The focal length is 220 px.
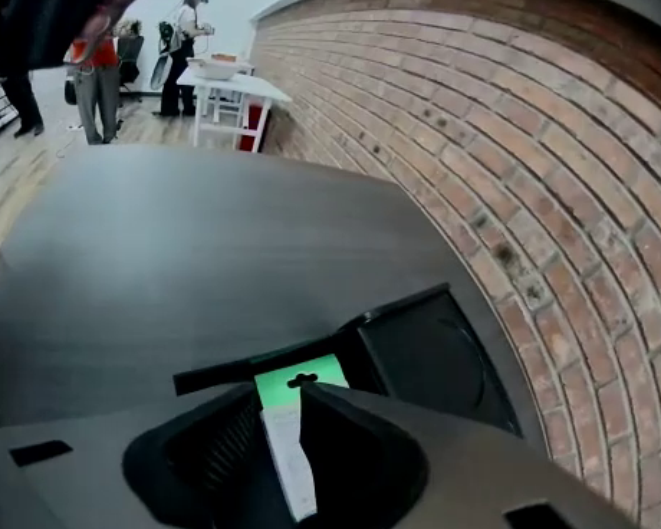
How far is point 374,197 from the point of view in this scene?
1.621ft

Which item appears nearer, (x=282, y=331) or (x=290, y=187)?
(x=282, y=331)

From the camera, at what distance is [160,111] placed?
2.061 metres

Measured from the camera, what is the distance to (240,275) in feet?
0.702

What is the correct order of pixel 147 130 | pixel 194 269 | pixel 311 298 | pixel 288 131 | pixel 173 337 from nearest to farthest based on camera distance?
pixel 173 337
pixel 194 269
pixel 311 298
pixel 288 131
pixel 147 130

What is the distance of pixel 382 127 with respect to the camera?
0.681 metres

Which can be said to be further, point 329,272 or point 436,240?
point 436,240

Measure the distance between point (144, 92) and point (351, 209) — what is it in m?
4.621

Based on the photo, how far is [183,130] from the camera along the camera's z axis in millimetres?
1943

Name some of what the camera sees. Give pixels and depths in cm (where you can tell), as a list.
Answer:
- container (434,357): 16.9 cm
- package (299,375)

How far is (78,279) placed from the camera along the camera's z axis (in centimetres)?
12.0

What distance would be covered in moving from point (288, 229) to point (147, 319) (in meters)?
0.205

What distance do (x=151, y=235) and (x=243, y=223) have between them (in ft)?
0.375

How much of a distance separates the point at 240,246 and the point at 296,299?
0.299 ft

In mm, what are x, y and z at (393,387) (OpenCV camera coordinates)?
(45, 82, 136)

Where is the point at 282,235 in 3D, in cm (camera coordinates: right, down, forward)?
(-6.3, -4.0, 28.1)

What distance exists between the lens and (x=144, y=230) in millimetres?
188

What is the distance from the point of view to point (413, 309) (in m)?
0.190
